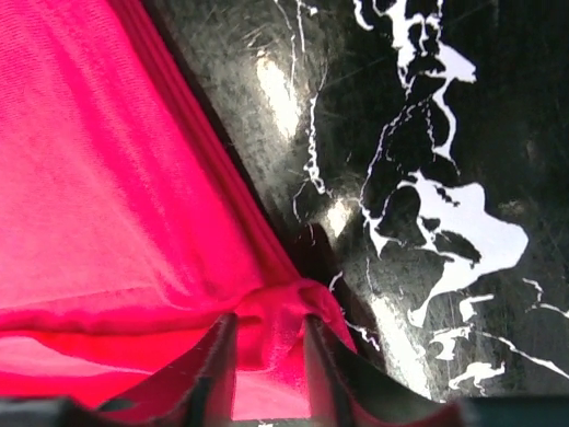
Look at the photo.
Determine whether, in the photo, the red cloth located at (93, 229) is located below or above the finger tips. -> Above.
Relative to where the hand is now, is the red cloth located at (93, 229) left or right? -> Left.
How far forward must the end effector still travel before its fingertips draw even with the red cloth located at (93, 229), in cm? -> 3 cm.
